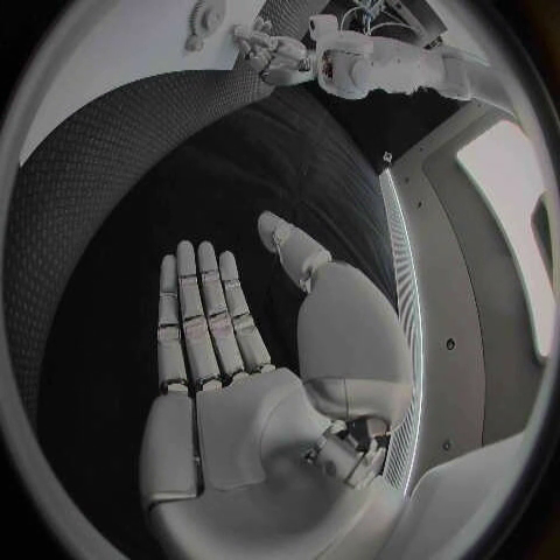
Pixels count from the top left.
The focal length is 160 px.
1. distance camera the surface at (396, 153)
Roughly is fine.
2.08 m
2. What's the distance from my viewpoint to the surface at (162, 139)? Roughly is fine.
0.20 m
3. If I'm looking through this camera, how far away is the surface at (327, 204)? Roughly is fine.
1.14 m
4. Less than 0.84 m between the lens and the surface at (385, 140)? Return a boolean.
false
